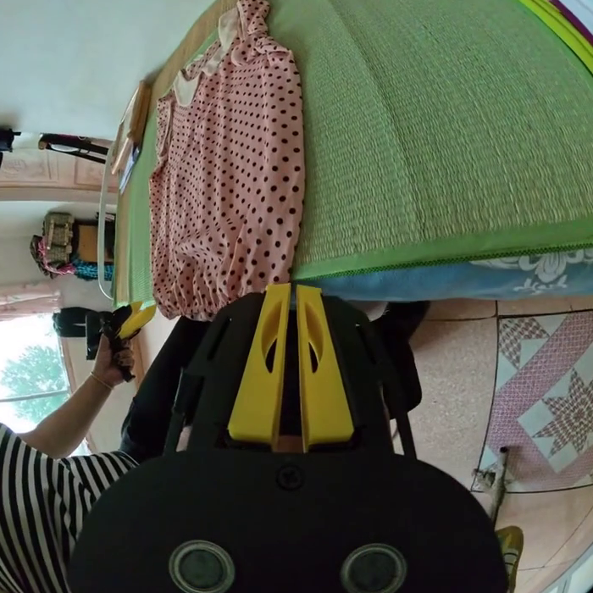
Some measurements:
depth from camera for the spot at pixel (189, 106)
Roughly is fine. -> 45 centimeters, roughly.
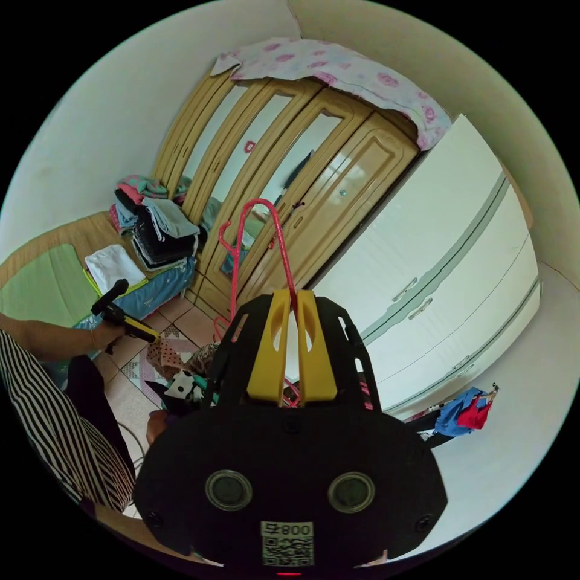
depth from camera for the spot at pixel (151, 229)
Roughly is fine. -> 105 centimeters, roughly.
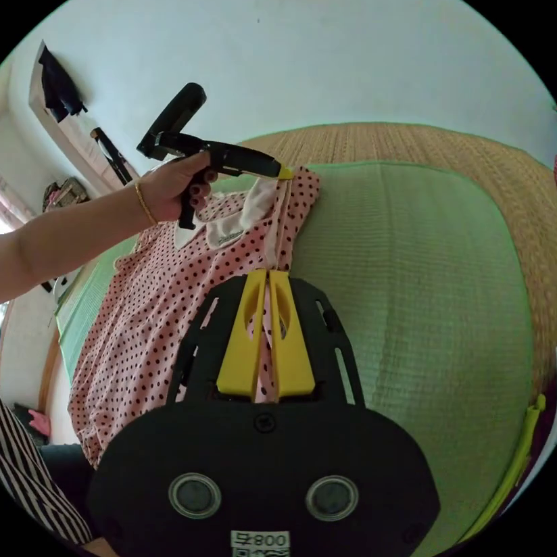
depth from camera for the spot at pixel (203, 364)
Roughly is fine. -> 6 centimeters, roughly.
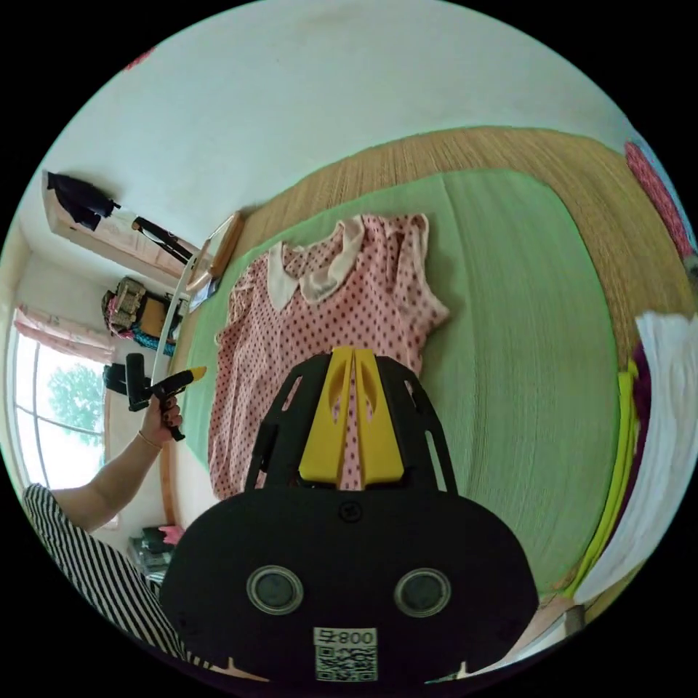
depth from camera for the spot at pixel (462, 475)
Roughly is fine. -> 21 centimeters, roughly.
